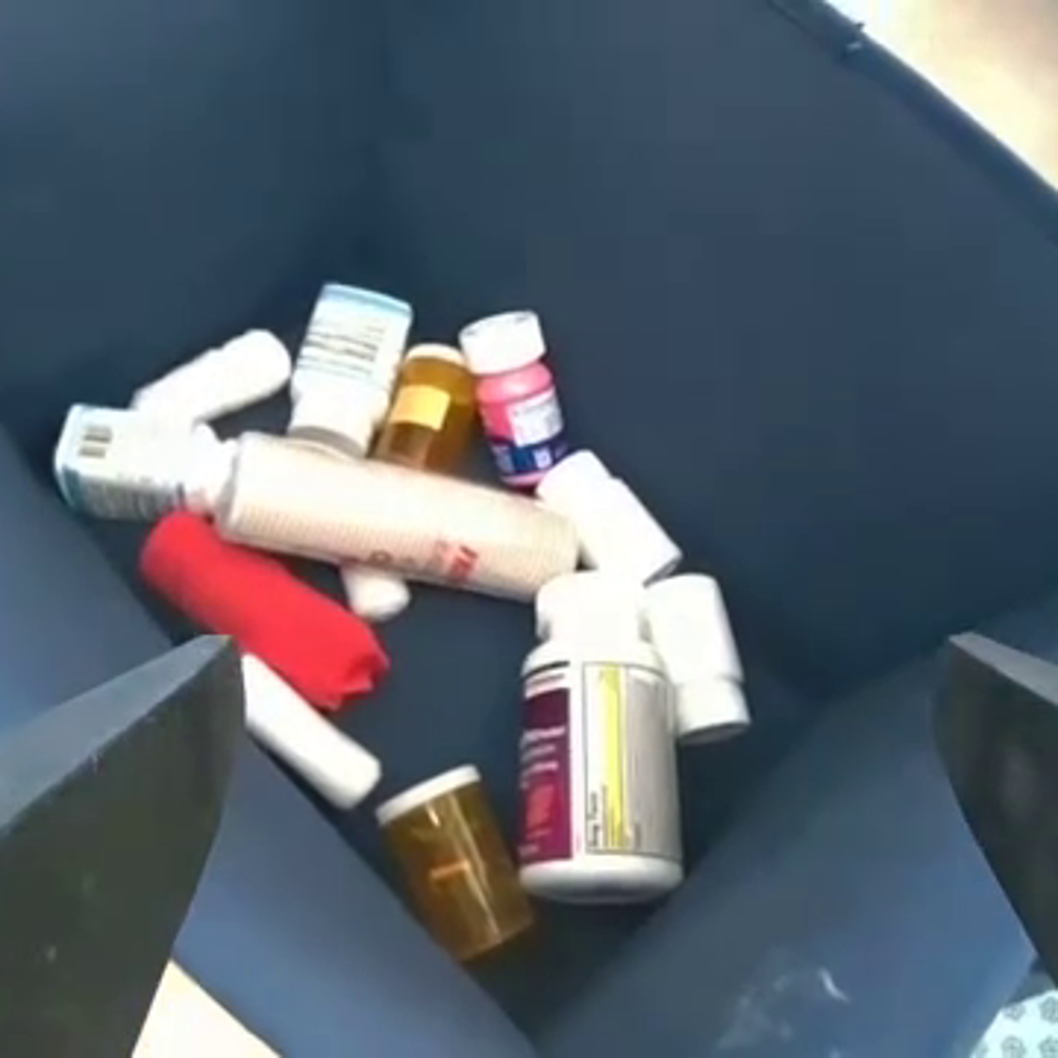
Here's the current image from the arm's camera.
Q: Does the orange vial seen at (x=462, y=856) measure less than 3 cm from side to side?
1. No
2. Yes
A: 1.
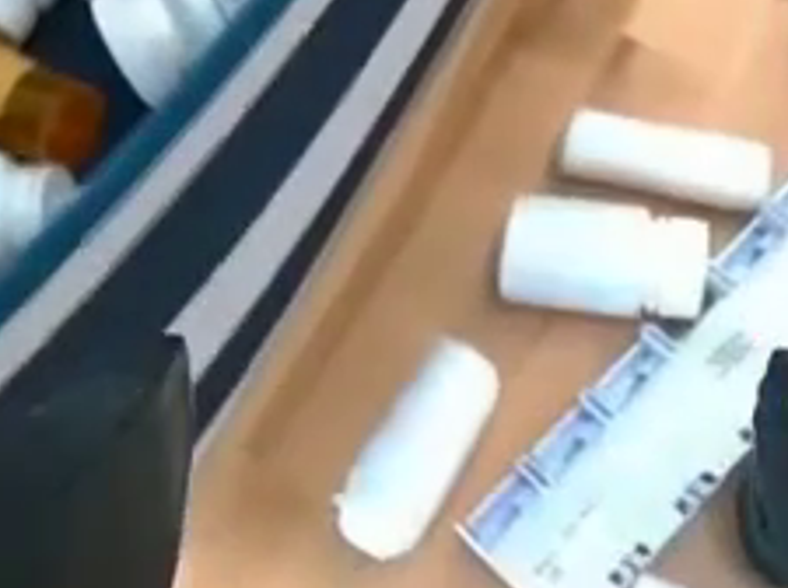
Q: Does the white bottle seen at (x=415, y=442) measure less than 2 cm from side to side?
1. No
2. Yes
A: 1.
